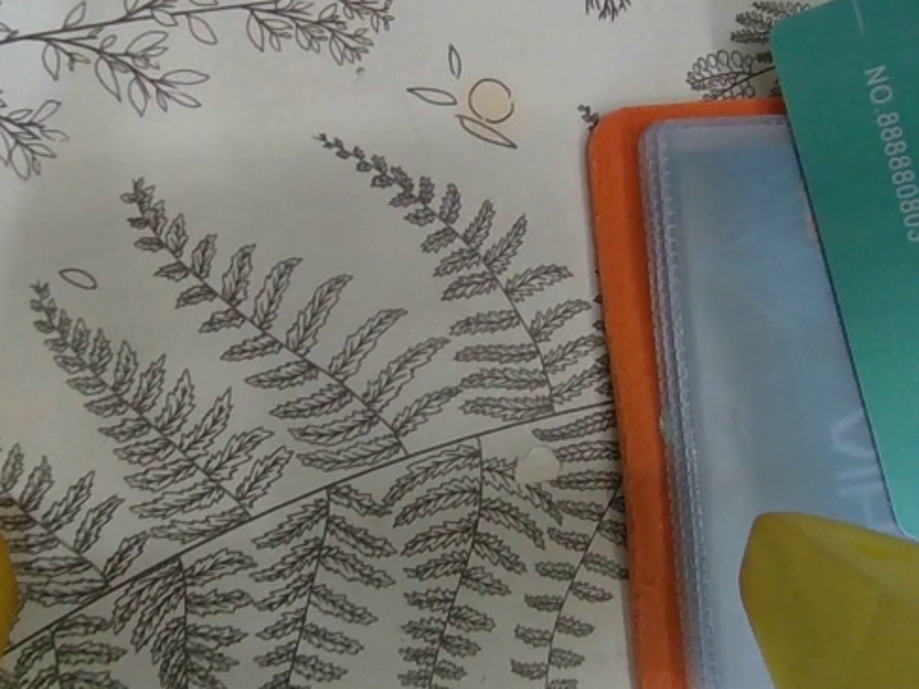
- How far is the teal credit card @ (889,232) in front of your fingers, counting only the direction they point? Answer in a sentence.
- Measured along the approach axis, the fingertips are short of the teal credit card @ (889,232) by 32 mm.
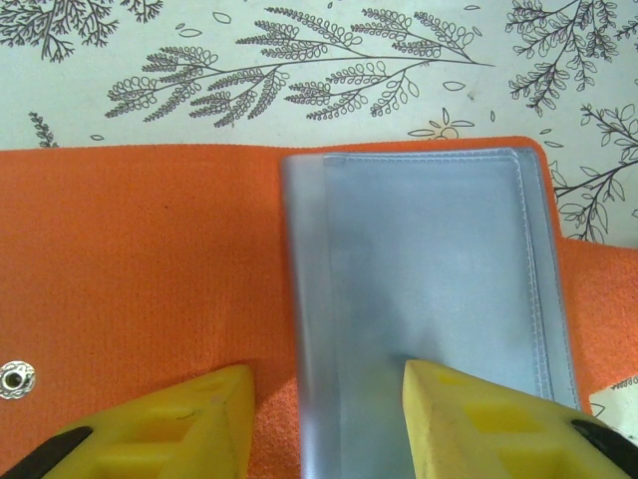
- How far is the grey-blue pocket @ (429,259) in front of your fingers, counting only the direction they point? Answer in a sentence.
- Measured along the approach axis, the fingertips are short of the grey-blue pocket @ (429,259) by 17 mm.
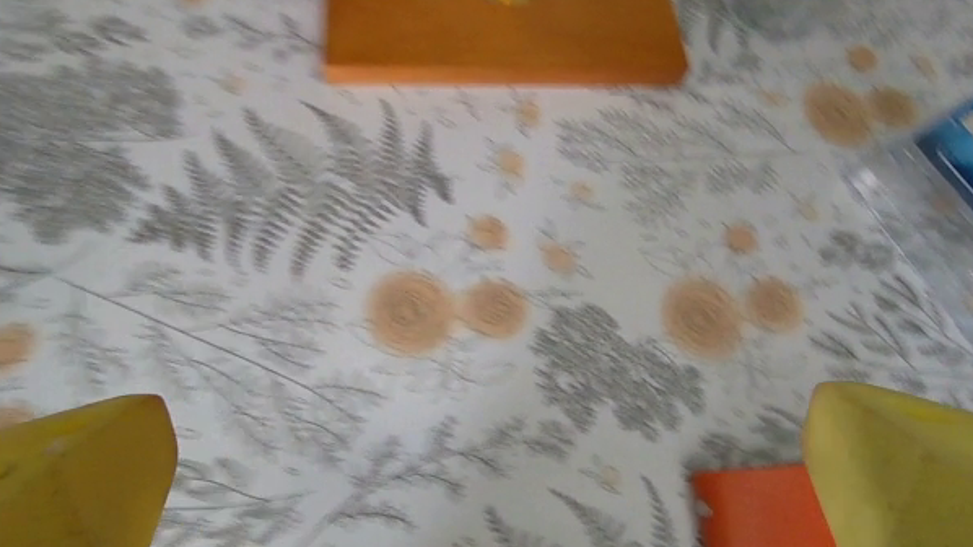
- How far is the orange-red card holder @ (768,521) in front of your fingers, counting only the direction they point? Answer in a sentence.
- Measured along the approach axis, the fingertips are short of the orange-red card holder @ (768,521) by 109 mm.
